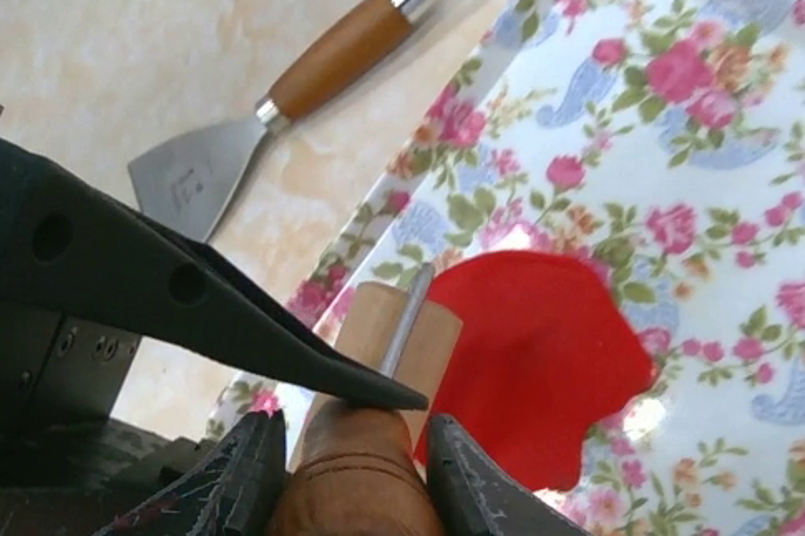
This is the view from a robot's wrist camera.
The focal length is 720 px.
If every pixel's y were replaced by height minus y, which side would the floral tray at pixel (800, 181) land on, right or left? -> Right.
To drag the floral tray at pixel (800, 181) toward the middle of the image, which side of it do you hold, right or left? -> Left.
